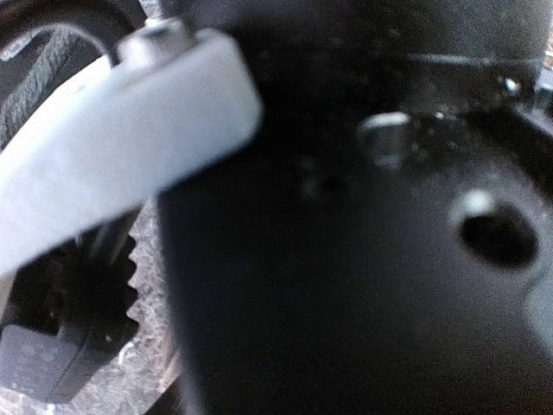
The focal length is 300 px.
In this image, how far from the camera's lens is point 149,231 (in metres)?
0.134

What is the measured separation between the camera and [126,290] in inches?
2.10

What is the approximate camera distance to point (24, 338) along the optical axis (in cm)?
3.5

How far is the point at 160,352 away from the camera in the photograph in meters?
0.123

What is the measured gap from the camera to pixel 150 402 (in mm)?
118

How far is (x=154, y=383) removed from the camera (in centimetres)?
12.0
